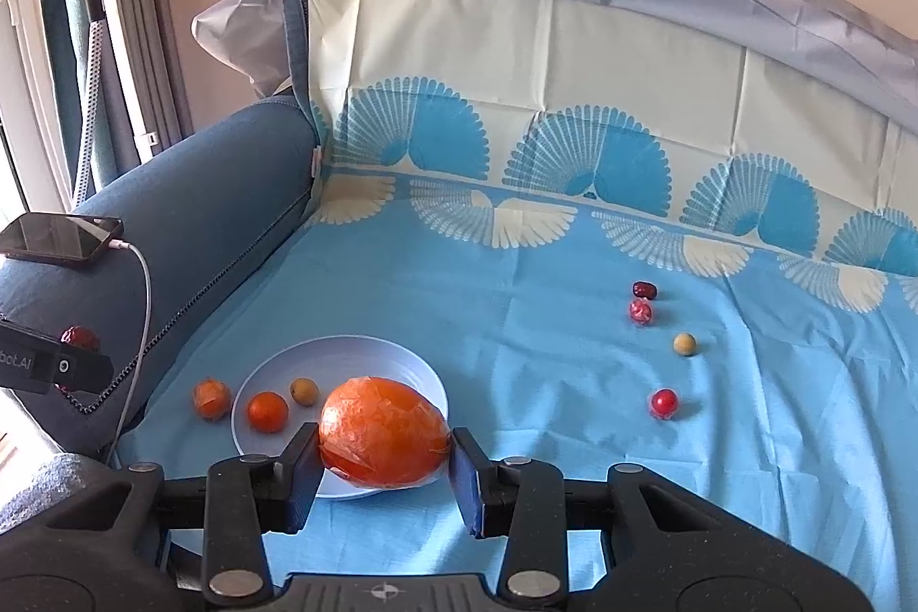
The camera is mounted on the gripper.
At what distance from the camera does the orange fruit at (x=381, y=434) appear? 0.13 meters
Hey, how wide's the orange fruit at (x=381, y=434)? 0.04 meters
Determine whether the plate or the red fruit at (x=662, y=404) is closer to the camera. The red fruit
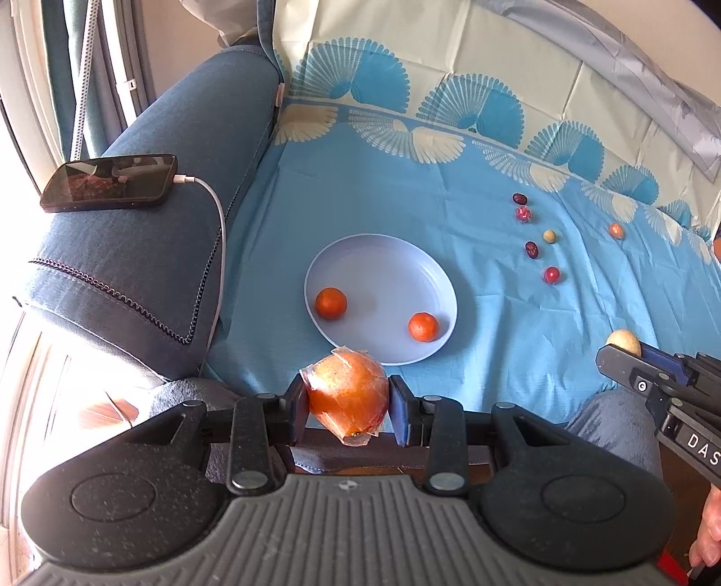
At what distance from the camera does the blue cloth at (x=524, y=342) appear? 0.43 meters
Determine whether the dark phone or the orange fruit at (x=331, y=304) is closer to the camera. The dark phone
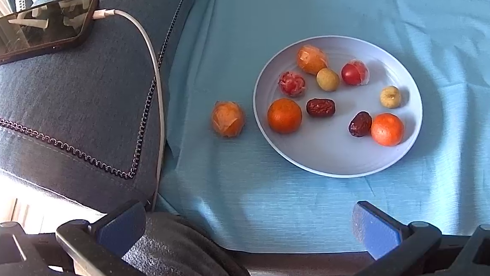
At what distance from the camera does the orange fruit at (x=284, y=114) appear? 0.34 meters
